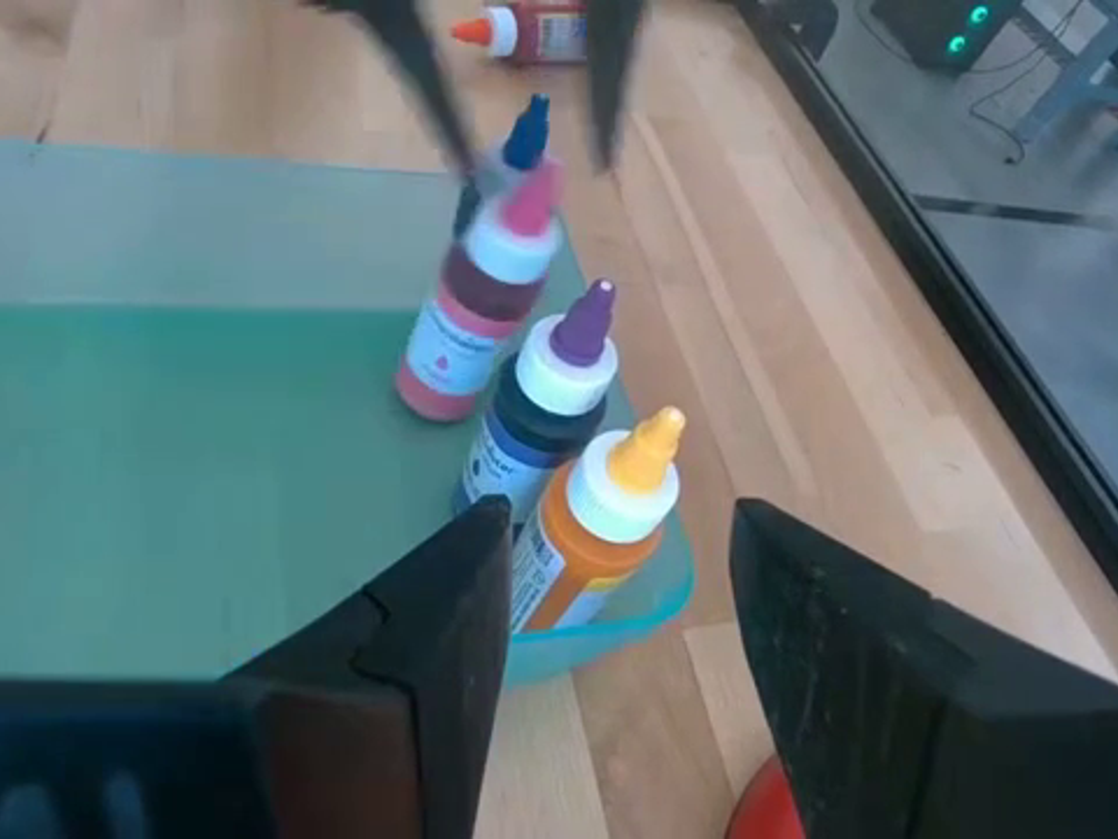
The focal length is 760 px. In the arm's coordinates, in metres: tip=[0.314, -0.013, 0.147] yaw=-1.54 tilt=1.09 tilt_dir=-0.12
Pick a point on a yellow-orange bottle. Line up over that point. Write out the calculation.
Yellow-orange bottle: at (592, 527)
Where the gripper would land: (438, 812)
Offset right in the picture: about 0.022 m
Offset up in the picture: about 0.050 m
Picture right, in the arm's axes = (cos(yaw), sin(yaw)) = (cos(-1.54), sin(-1.54)) = (0.031, -1.000)
Picture up, in the arm's axes = (-sin(yaw), cos(yaw)) = (1.000, 0.031)
Move = offset right * picture right + offset up * picture up = 0.022 * (0.031, -1.000) + 0.050 * (1.000, 0.031) = (0.051, -0.020) m
Goal = tip + move = (0.314, -0.013) + (0.051, -0.020) = (0.365, -0.033) m
Length of the move = sqrt(0.051^2 + (-0.020)^2) = 0.055 m
Already lined up (within 0.02 m)? 0.055 >= 0.02, so no
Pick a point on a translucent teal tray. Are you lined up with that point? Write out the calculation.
Translucent teal tray: at (126, 467)
Where the gripper would land: (438, 812)
Offset right in the picture: about -0.118 m
Offset up in the picture: about 0.097 m
Picture right, in the arm's axes = (cos(yaw), sin(yaw)) = (cos(-1.54), sin(-1.54)) = (0.031, -1.000)
Picture up, in the arm's axes = (-sin(yaw), cos(yaw)) = (1.000, 0.031)
Move = offset right * picture right + offset up * picture up = -0.118 * (0.031, -1.000) + 0.097 * (1.000, 0.031) = (0.093, 0.121) m
Goal = tip + move = (0.314, -0.013) + (0.093, 0.121) = (0.407, 0.108) m
Length of the move = sqrt(0.093^2 + 0.121^2) = 0.153 m
Lined up (within 0.02 m)? 0.153 >= 0.02, so no
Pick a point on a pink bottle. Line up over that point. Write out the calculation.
Pink bottle: at (506, 248)
Where the gripper would land: (438, 812)
Offset right in the picture: about -0.009 m, after correcting for the viewing angle (in raw pixels, the point is right of the landing spot)
Offset up in the picture: about 0.139 m
Picture right, in the arm's axes = (cos(yaw), sin(yaw)) = (cos(-1.54), sin(-1.54)) = (0.031, -1.000)
Picture up, in the arm's axes = (-sin(yaw), cos(yaw)) = (1.000, 0.031)
Move = offset right * picture right + offset up * picture up = -0.009 * (0.031, -1.000) + 0.139 * (1.000, 0.031) = (0.139, 0.013) m
Goal = tip + move = (0.314, -0.013) + (0.139, 0.013) = (0.453, 0.000) m
Length of the move = sqrt(0.139^2 + 0.013^2) = 0.140 m
Already lined up (within 0.02 m)? 0.140 >= 0.02, so no
